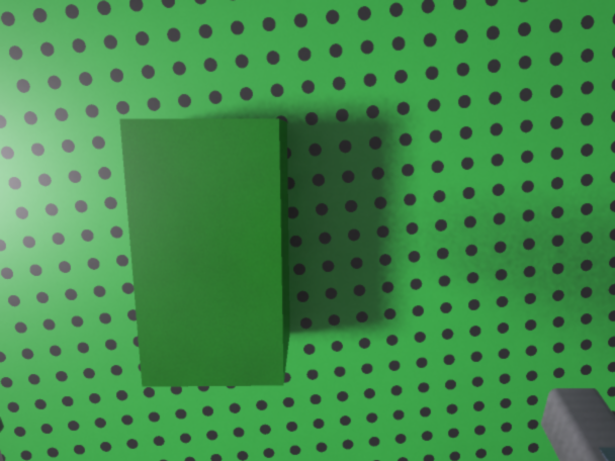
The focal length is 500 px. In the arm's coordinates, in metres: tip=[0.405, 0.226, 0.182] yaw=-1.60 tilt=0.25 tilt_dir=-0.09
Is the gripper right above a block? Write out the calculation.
Block: at (208, 249)
Going straight down, the gripper lands at: (295, 254)
Gap right in the picture ≈ -0.028 m
Gap up in the picture ≈ 0.013 m
Picture right, in the arm's axes = (cos(yaw), sin(yaw)) = (cos(-1.60), sin(-1.60)) = (-0.029, -1.000)
Picture up, in the arm's axes = (-sin(yaw), cos(yaw)) = (1.000, -0.029)
Move = gap right × picture right + gap up × picture up = -0.028 × (-0.029, -1.000) + 0.013 × (1.000, -0.029) = (0.014, 0.028) m
Goal = tip + move = (0.405, 0.226) + (0.014, 0.028) = (0.419, 0.254) m
Distance to move = √(0.014² + 0.028²) = 0.031 m
Lined up (within 0.02 m)? 0.031 ≥ 0.02, so no
